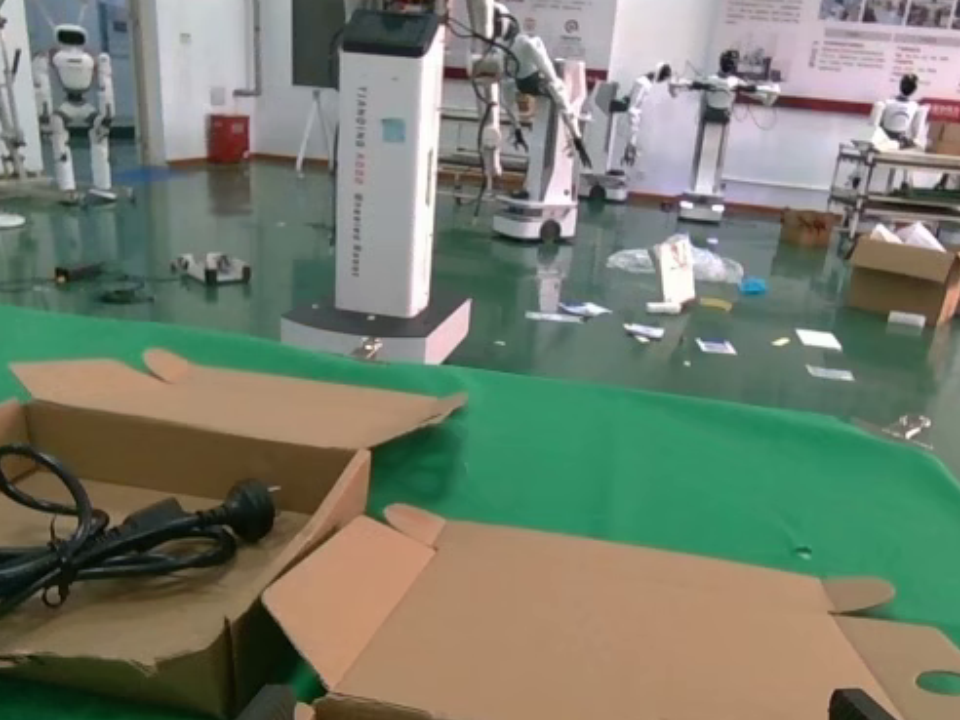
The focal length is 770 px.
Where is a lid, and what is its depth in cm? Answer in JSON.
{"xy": [280, 408], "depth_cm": 58.5}
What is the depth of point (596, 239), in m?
5.684
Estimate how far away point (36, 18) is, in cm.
512.6
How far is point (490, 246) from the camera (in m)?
5.155
